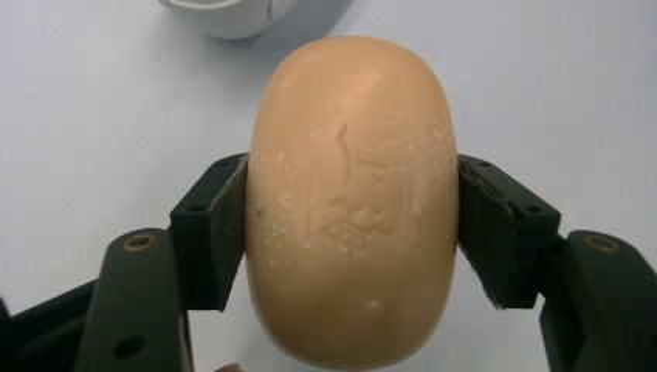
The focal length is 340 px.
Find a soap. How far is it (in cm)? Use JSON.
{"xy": [352, 180], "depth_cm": 7.6}
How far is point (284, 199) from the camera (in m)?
0.08
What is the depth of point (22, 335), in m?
0.06
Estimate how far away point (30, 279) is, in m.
0.17
